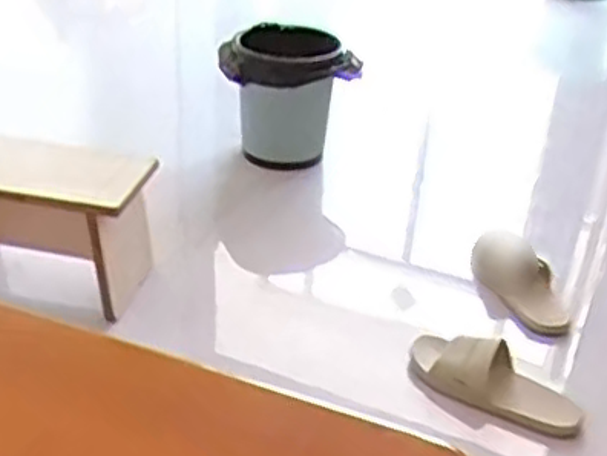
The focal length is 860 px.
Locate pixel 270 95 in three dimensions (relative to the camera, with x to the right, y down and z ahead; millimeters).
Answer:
(-64, -253, 1657)

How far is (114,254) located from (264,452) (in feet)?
2.596

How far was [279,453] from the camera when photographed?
0.540 m

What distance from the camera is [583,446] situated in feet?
4.049

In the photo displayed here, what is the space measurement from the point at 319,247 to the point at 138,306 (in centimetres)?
66.1

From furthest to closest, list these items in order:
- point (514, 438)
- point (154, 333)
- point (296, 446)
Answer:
point (154, 333) > point (514, 438) > point (296, 446)

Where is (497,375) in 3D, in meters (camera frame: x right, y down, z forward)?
(0.277, 0.211, 1.243)

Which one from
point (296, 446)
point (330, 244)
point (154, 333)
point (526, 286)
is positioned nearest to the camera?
point (296, 446)

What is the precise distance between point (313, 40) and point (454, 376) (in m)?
0.723

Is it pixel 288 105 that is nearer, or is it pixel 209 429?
pixel 209 429

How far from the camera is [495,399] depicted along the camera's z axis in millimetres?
1238

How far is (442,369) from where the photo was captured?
1.257 meters

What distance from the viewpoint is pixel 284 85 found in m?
1.633

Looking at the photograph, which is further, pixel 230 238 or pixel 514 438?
pixel 230 238

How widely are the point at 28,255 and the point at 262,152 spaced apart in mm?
547

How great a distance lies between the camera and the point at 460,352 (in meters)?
1.254

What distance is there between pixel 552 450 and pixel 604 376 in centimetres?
25.3

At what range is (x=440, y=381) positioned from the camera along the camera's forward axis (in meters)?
1.255

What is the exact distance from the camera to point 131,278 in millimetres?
1332

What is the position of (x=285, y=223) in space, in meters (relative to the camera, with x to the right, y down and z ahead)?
(-0.039, -0.010, 1.893)

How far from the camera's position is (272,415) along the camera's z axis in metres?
0.569

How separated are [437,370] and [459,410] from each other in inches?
2.60
